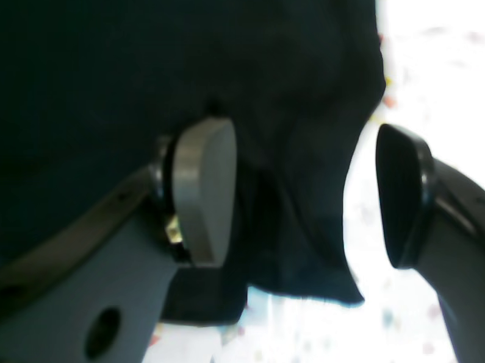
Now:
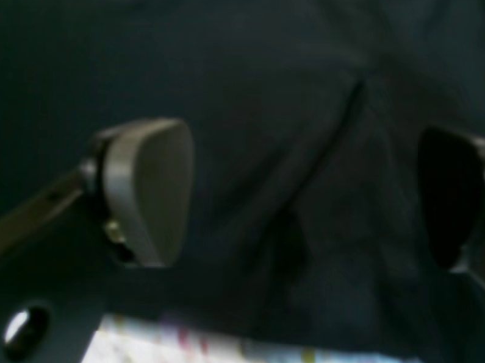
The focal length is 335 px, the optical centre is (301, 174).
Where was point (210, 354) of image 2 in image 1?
hidden
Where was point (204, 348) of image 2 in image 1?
hidden
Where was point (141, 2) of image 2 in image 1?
out of view
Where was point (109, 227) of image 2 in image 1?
on the gripper
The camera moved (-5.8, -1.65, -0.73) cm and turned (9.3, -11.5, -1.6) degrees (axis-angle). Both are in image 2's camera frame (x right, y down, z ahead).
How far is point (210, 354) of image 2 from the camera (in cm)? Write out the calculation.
Same point in image 1: hidden, so can't triangulate
Depth ≈ 24.7 cm
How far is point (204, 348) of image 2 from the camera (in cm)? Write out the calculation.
Same point in image 1: hidden, so can't triangulate
Depth ≈ 24.8 cm
